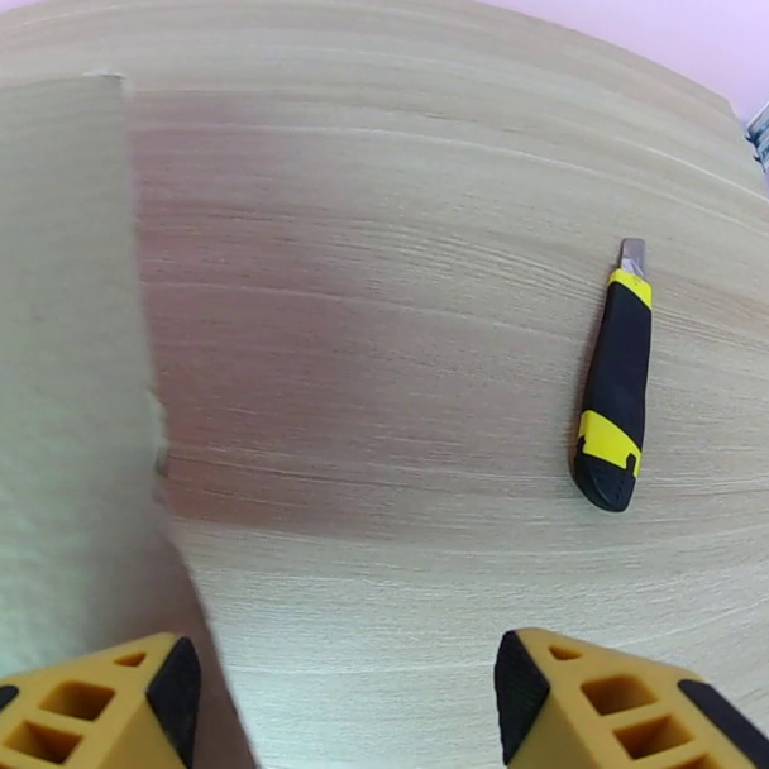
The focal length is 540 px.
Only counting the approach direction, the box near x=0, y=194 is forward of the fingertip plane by 2.5 inches.
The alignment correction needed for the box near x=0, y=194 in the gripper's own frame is 3.6 inches left and 3.2 inches up.
